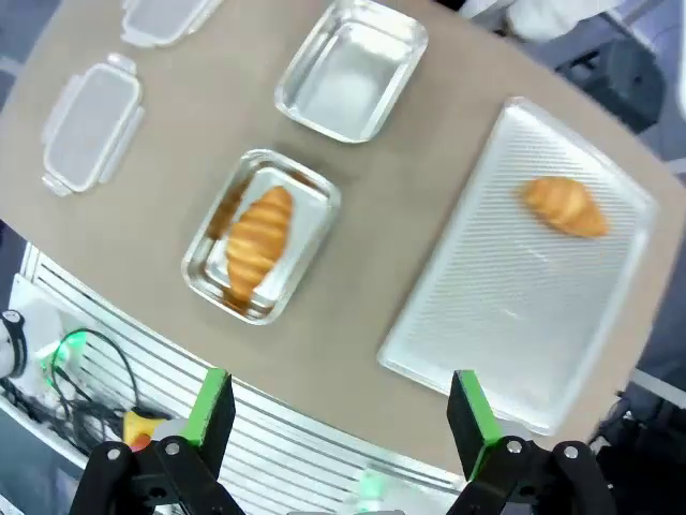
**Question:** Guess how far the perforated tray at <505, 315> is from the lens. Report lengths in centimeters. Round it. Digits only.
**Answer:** 49

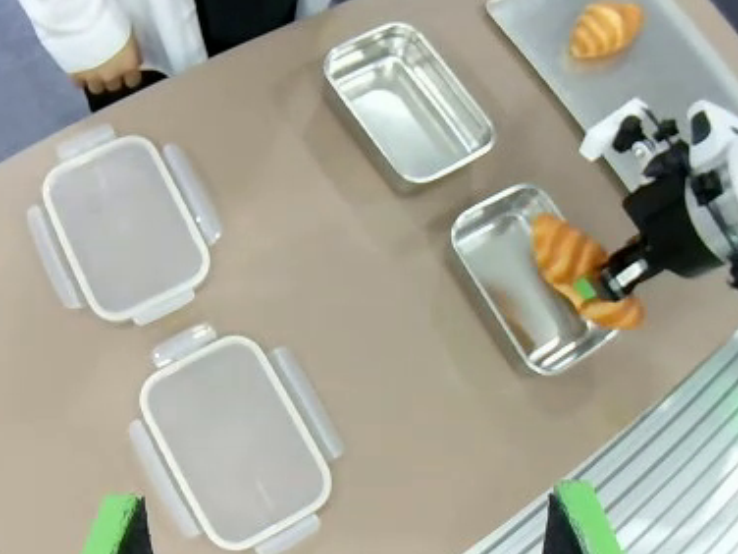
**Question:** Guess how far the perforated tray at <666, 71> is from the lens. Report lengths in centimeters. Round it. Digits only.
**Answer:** 91

